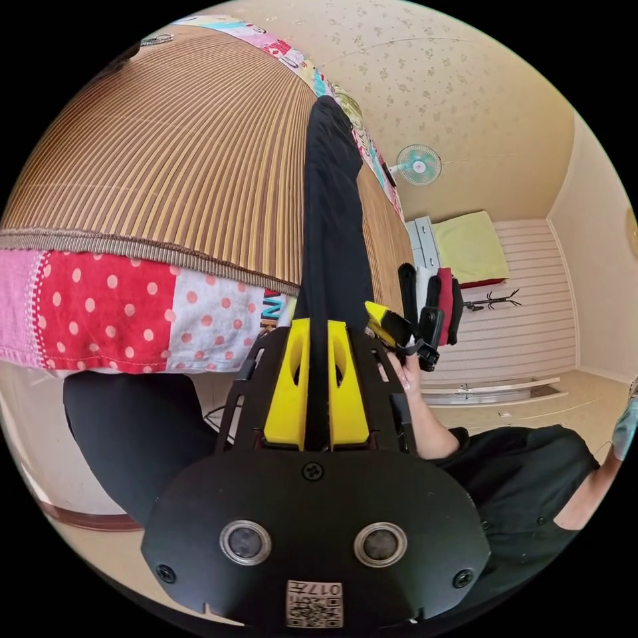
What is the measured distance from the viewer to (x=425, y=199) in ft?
6.06

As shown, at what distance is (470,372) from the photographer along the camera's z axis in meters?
2.14

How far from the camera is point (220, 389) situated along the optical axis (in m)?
0.80

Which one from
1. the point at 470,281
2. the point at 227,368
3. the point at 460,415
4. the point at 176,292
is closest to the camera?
the point at 176,292

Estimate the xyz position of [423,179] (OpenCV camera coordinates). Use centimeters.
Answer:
(90.1, -130.5, 121.0)

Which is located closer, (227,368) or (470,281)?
(227,368)

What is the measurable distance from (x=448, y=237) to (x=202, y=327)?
9.751 ft

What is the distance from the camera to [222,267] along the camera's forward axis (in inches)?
6.15

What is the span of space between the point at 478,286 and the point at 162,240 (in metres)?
3.11

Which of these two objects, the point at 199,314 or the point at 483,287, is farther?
the point at 483,287

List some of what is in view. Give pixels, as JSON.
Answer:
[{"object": "printed bedsheet", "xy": [113, 312]}, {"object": "ribbed woven bamboo mat", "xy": [199, 153]}, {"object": "black long pants", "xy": [332, 219]}]

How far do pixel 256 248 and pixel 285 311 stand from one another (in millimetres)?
83

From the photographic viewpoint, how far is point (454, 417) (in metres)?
1.41

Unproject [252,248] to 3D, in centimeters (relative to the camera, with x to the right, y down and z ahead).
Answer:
(-7.5, -8.5, 18.9)

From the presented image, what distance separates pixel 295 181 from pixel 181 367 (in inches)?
12.91

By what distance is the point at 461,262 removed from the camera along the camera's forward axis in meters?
2.02

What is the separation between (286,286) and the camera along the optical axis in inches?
8.85

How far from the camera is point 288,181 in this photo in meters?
0.25
